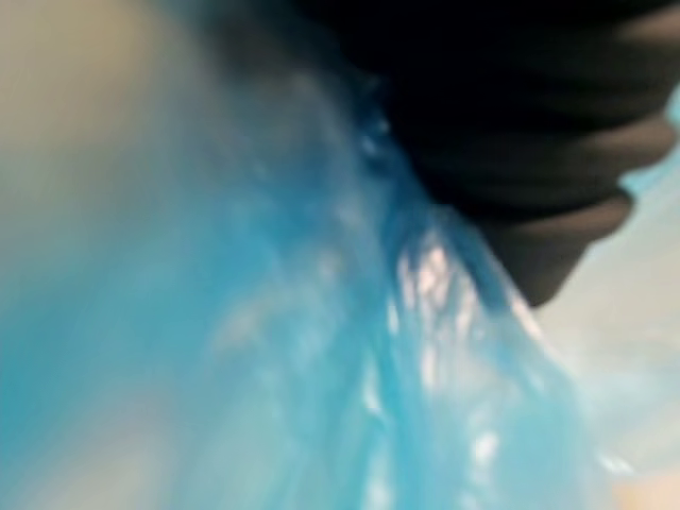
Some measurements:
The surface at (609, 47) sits 3.5 in from the camera.
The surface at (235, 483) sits 4.5 in from the camera.
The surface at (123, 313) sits 5.0 in from the camera.
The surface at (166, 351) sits 4.9 in from the camera.
